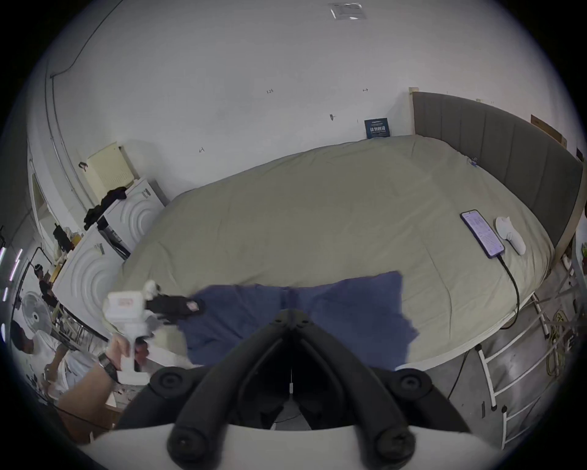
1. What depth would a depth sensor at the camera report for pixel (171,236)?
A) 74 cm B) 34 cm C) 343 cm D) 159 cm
A
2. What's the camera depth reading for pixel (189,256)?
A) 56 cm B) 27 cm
A
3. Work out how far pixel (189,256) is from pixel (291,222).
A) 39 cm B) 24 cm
A
